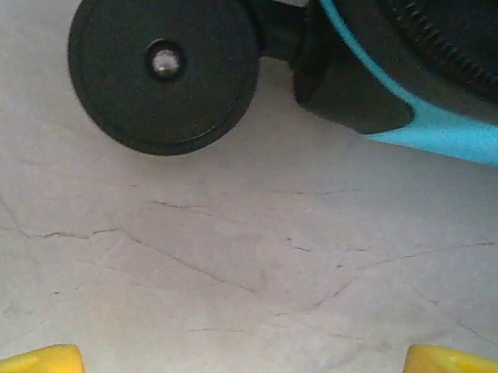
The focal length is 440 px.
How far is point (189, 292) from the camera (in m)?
0.172
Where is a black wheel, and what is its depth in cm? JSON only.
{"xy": [164, 45], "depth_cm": 12.9}
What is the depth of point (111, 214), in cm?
16.7
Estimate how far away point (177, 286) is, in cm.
17.1
